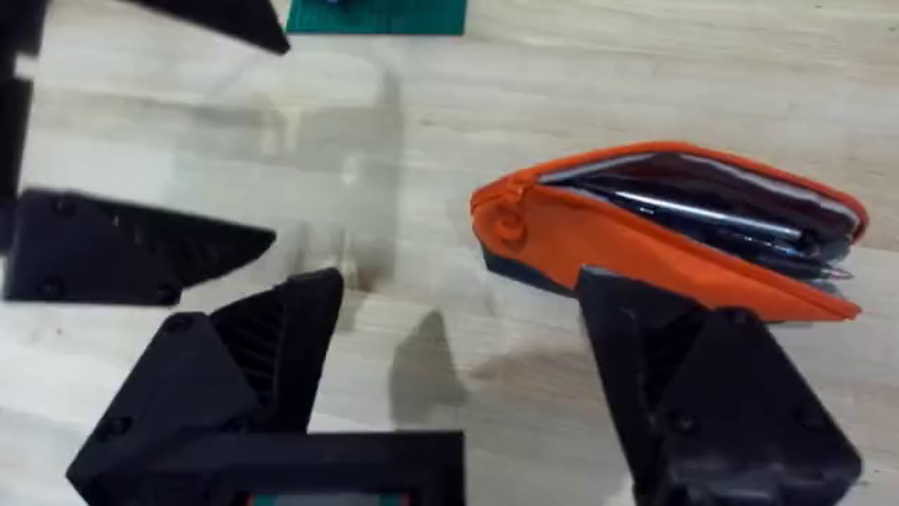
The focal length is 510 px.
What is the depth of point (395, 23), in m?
0.447
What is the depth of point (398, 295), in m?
0.383
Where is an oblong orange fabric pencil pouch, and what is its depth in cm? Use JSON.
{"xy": [672, 212], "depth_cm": 33.1}
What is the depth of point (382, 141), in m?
0.420
